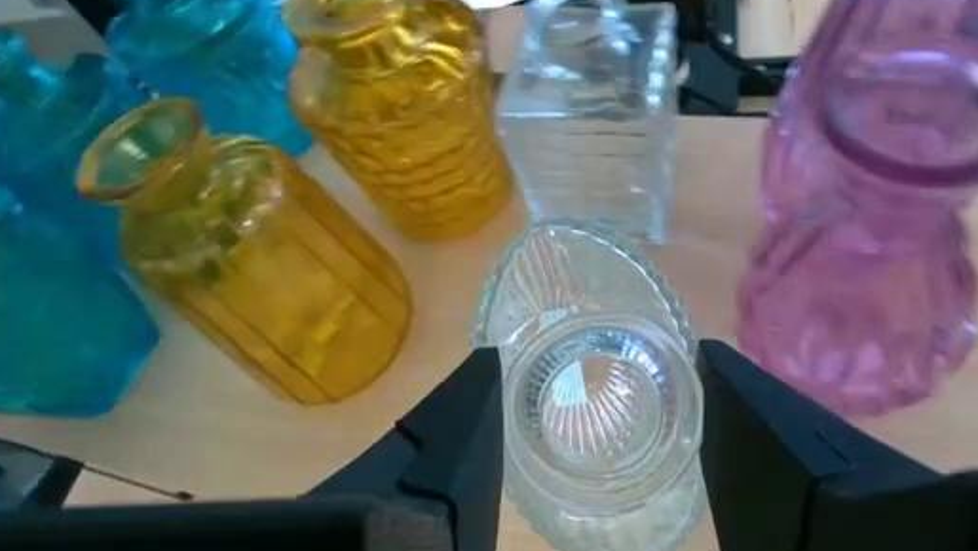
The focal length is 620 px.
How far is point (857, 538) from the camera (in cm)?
5.6
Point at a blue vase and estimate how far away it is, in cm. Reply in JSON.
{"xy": [37, 331], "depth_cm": 21.9}
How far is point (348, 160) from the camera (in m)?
0.222
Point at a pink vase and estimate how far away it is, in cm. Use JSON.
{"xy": [931, 114], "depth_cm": 11.4}
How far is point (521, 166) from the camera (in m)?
0.212
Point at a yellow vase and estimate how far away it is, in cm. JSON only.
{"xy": [244, 242], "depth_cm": 17.8}
